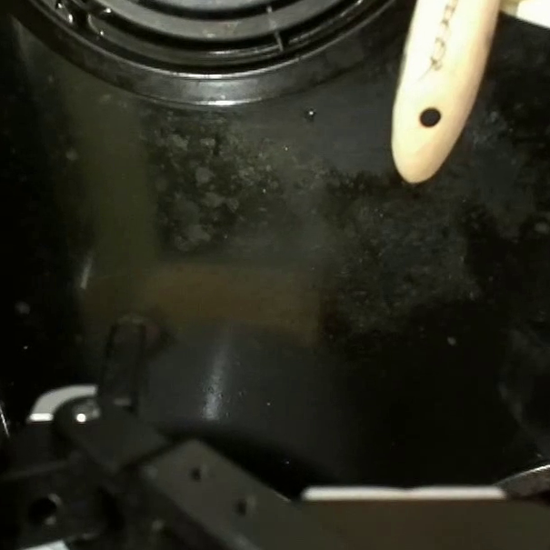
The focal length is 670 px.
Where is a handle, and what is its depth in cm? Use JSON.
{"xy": [458, 3], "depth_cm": 17.8}
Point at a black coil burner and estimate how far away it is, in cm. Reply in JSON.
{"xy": [220, 28], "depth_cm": 26.8}
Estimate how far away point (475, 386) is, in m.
0.339
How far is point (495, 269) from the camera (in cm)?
30.6
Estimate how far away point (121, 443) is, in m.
0.106
